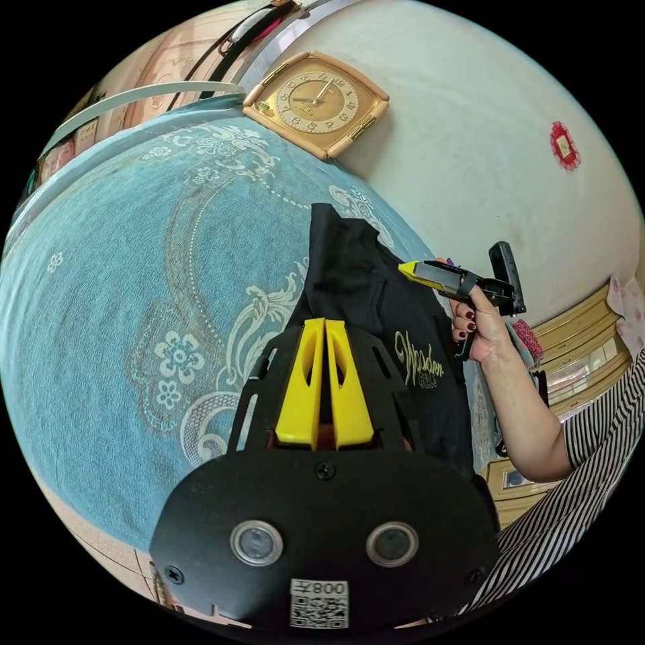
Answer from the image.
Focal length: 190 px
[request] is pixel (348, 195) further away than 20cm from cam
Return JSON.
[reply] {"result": true}
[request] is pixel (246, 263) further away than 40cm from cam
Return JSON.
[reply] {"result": false}
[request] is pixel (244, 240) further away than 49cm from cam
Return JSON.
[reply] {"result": false}
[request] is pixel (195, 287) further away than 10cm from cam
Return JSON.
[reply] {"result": true}
